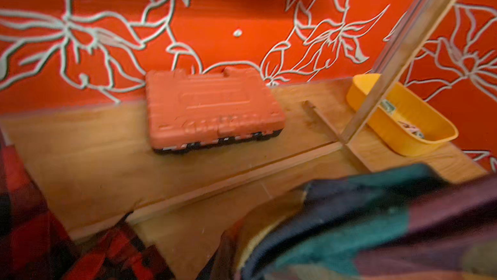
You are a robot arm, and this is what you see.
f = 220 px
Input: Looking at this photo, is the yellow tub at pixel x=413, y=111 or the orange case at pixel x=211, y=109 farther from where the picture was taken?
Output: The yellow tub
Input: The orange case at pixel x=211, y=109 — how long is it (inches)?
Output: About 10.3 inches
